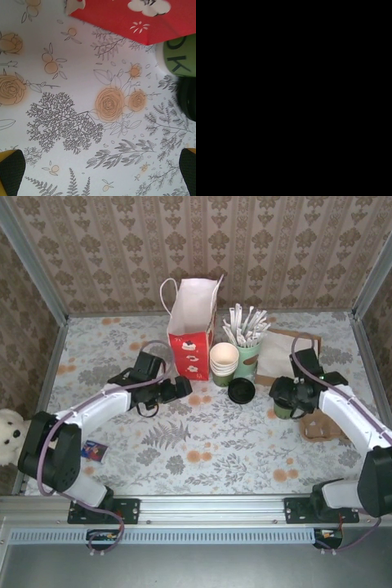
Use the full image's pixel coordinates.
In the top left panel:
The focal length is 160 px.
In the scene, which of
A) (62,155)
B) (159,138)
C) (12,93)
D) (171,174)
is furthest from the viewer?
(171,174)

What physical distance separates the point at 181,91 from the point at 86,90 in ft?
0.486

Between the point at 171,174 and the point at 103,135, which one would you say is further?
the point at 171,174

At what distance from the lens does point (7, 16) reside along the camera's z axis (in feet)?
0.438

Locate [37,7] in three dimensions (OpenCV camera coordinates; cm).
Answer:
(-5.5, -8.2, 14.4)

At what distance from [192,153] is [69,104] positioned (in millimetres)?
118

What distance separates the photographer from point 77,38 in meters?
0.164

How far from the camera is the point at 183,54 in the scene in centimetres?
17.8

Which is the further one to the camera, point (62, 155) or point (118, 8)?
point (62, 155)

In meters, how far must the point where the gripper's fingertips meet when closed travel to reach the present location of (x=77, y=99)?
0.086

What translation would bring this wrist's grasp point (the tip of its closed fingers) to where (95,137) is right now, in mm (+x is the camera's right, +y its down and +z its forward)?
(-5, 11, 90)

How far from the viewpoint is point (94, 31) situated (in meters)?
0.172

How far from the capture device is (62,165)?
0.548ft

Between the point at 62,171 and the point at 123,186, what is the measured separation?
0.091m

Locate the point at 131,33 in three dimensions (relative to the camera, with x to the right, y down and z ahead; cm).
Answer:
(3.8, -7.4, 18.3)

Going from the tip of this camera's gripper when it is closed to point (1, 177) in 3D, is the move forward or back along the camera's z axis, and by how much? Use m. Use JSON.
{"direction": "back", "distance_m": 0.019}

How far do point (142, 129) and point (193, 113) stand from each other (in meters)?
0.078

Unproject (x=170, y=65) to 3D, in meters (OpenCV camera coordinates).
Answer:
(0.093, -0.041, 0.201)

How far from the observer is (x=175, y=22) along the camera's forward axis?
5.71 inches

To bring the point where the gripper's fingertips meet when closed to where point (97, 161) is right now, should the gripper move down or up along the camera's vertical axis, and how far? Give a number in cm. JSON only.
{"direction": "down", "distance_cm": 4.1}

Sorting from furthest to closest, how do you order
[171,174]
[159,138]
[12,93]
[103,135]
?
[171,174], [159,138], [103,135], [12,93]

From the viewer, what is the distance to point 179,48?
180 millimetres

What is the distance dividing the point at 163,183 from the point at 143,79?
16.7cm

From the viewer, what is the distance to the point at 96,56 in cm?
17.5

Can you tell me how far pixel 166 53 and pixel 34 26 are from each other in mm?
154

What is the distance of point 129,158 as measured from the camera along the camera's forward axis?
0.690 feet

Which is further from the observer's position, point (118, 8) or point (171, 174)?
point (171, 174)
